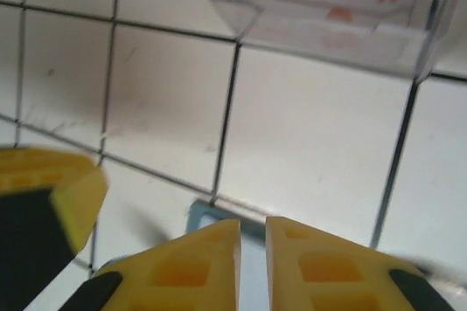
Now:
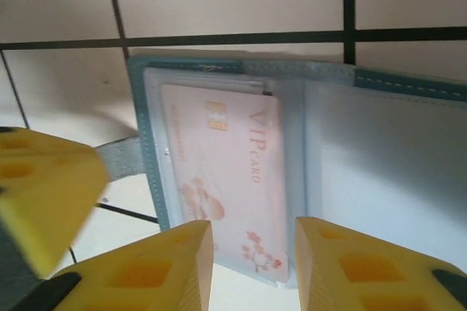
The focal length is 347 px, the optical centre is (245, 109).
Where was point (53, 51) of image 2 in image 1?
[150, 175]
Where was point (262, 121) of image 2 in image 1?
hidden
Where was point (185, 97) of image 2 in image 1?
[253, 252]
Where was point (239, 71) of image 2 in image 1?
hidden
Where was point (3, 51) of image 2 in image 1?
[103, 157]
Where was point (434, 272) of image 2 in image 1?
on the gripper
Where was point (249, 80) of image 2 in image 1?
hidden
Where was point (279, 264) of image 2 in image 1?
out of view
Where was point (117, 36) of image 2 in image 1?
[209, 189]
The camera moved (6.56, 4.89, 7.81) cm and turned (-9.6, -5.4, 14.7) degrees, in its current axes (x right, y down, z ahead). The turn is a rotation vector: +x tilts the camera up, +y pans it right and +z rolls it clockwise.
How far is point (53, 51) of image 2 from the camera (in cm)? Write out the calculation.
Same point in image 1: (150, 175)
Lens distortion: small
Corrected for the turn = (150, 175) rotated by (9.6, 5.4, -14.7) degrees = (197, 133)
Shift in x = 197 − 53 = 144 px
Pixels from centre = 197 − 245 = -48 px
Depth = (focal length × move right − pixels from centre × move ahead) ÷ shift = (347 × 6.56 − (-48) × 7.81) ÷ 144 = (2276.32 − (-374.88)) ÷ 144 = 2651.2 ÷ 144 = 18.4 cm
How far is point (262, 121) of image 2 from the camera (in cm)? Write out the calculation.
Same point in image 1: hidden, so can't triangulate
Depth ≈ 12.5 cm
